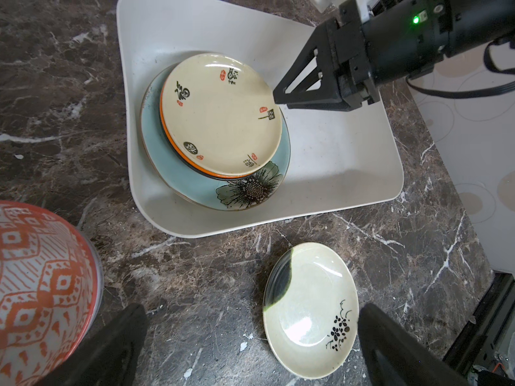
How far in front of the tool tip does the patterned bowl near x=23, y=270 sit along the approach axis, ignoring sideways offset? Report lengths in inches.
The remaining forward travel before the fingers are even with the patterned bowl near x=23, y=270 is 2.6 in.
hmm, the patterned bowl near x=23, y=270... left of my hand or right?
To reach the patterned bowl near x=23, y=270, the hand has to go left.
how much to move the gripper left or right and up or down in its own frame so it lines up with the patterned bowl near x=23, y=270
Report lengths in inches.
In the end effector's frame, pointing the fingers straight at the patterned bowl near x=23, y=270 calls for a shift of 6.9 in to the left and 1.5 in down.
